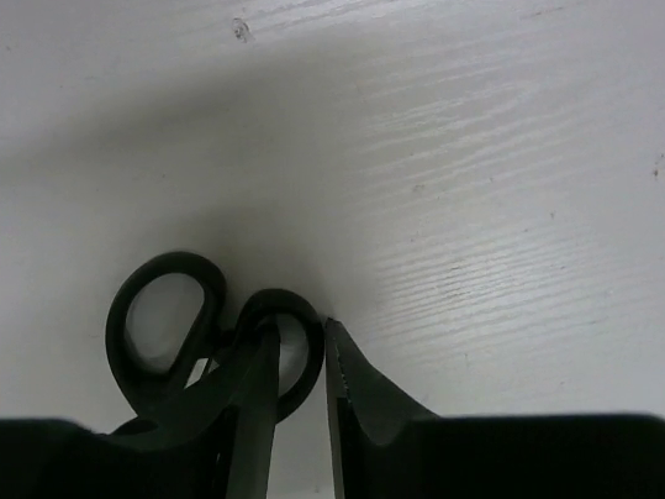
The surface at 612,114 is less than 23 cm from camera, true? yes
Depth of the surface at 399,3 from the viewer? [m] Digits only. 0.118
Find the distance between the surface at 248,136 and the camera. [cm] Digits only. 12.7
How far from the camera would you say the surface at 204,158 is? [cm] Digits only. 12.9
